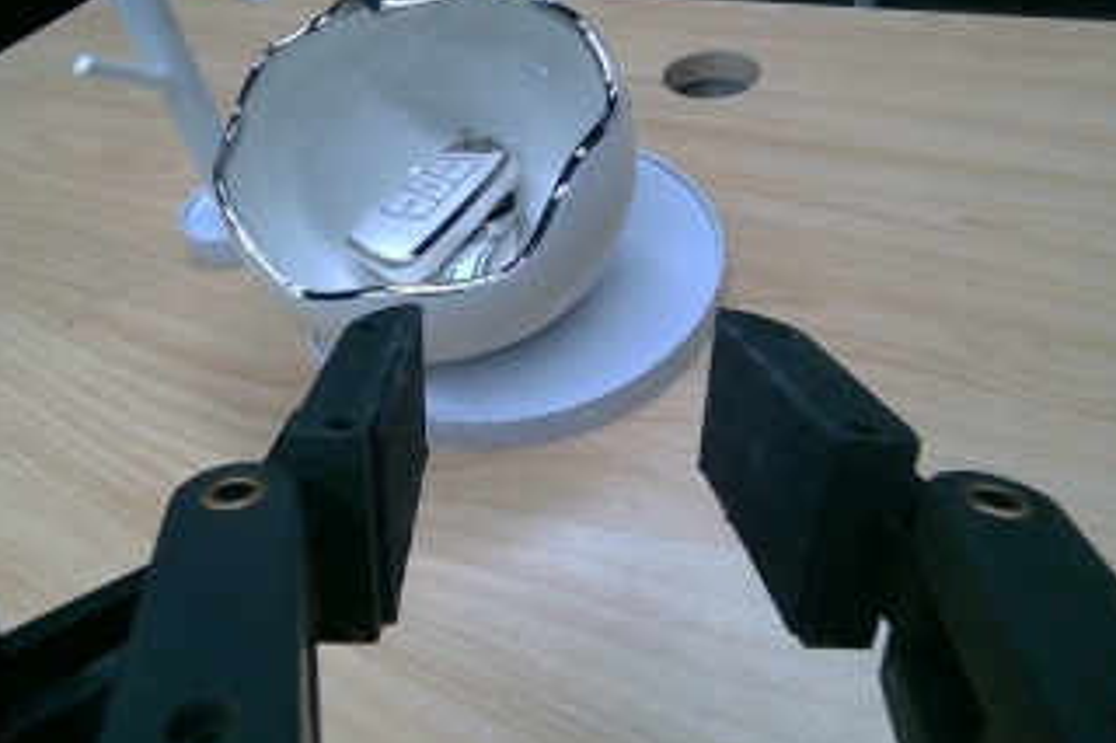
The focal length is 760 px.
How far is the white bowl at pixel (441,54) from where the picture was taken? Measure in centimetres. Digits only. 28.5
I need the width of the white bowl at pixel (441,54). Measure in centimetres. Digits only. 12.5
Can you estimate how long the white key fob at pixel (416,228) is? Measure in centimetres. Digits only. 6.7
